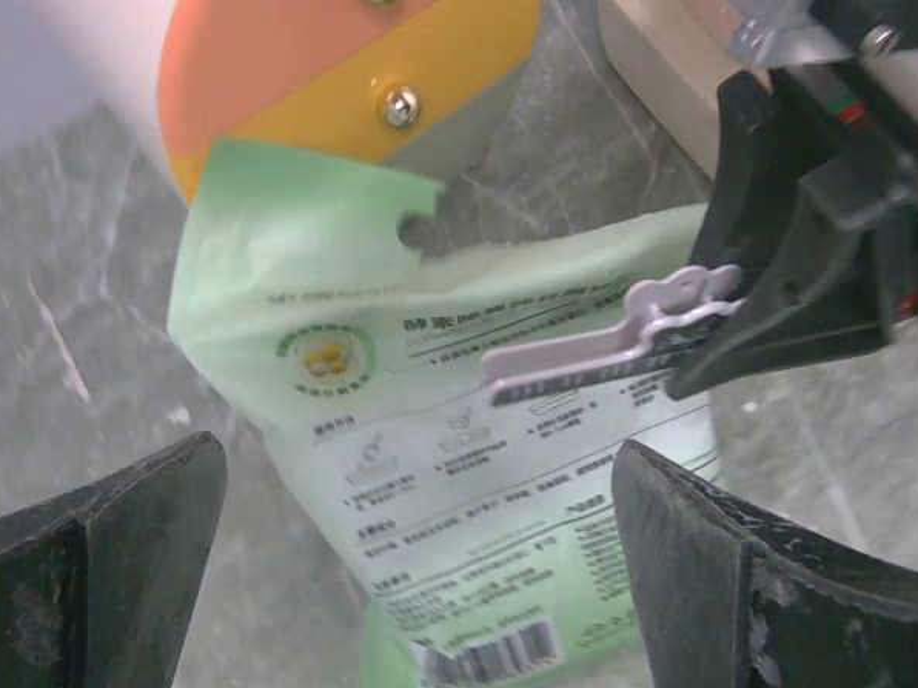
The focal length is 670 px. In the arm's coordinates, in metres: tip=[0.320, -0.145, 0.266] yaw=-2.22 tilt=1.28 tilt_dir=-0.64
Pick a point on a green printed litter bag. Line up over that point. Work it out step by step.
Green printed litter bag: pixel (338, 330)
Where the gripper would land: (448, 548)
Gap right in the image ≈ -0.053 m
Gap up in the image ≈ 0.101 m
Image right, in the arm's axes = (cos(yaw), sin(yaw)) = (cos(-2.22), sin(-2.22)) = (-0.605, -0.797)
Image up, in the arm's axes = (-sin(yaw), cos(yaw)) = (0.797, -0.605)
Move = gap right * image right + gap up * image up = -0.053 * (-0.605, -0.797) + 0.101 * (0.797, -0.605) = (0.113, -0.019) m
Goal = tip + move = (0.320, -0.145) + (0.113, -0.019) = (0.433, -0.164) m
Distance to move = sqrt(0.113^2 + (-0.019)^2) = 0.115 m
Lined up already (within 0.02 m)? 0.115 >= 0.02, so no
